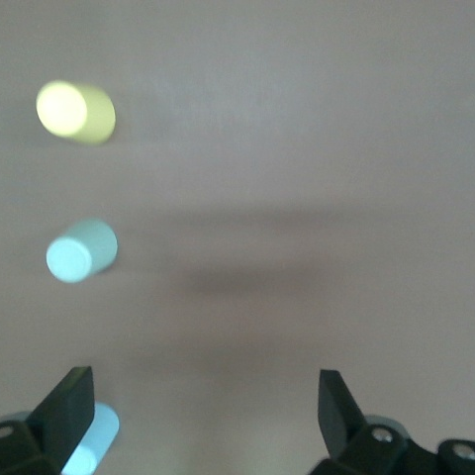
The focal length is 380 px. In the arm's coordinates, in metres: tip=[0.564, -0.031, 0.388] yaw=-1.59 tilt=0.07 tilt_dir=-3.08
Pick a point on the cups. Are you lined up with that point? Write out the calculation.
Cups: pixel (80, 249)
Spot straight below the gripper: (222, 229)
Offset right in the picture ≈ -0.171 m
Offset up in the picture ≈ -0.009 m
Picture right, in the arm's axes = (cos(yaw), sin(yaw)) = (cos(-1.59), sin(-1.59)) = (-0.019, -1.000)
Picture up, in the arm's axes = (-sin(yaw), cos(yaw)) = (1.000, -0.019)
Move = offset right * picture right + offset up * picture up = -0.171 * (-0.019, -1.000) + (-0.009) * (1.000, -0.019) = (-0.006, 0.171) m
Target = tip + move = (0.564, -0.031) + (-0.006, 0.171) = (0.558, 0.140) m
Distance to move = sqrt((-0.006)^2 + 0.171^2) = 0.171 m
Lined up (within 0.02 m)? 0.171 >= 0.02, so no
